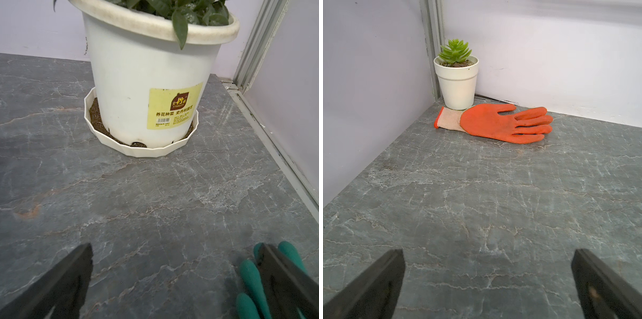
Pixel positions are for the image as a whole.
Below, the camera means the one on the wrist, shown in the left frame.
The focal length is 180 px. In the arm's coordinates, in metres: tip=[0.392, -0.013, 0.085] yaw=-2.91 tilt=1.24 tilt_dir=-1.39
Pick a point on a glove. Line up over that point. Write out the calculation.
Glove: pixel (251, 273)
Where the gripper would land: (158, 287)
Error right in the picture ~ 0.077 m
Error up in the picture ~ 0.010 m
Picture right, in the arm's axes = (cos(yaw), sin(yaw)) = (cos(-2.91), sin(-2.91)) = (-0.973, -0.230)
Picture up, in the arm's axes = (-sin(yaw), cos(yaw)) = (0.230, -0.973)
Move = error right * picture right + error up * picture up = 0.077 * (-0.973, -0.230) + 0.010 * (0.230, -0.973) = (-0.073, -0.027) m
Target = tip + move = (0.392, -0.013) + (-0.073, -0.027) = (0.319, -0.040) m
Length of the move = sqrt((-0.073)**2 + (-0.027)**2) = 0.078 m
Lined up already (within 0.02 m)? 0.078 >= 0.02, so no
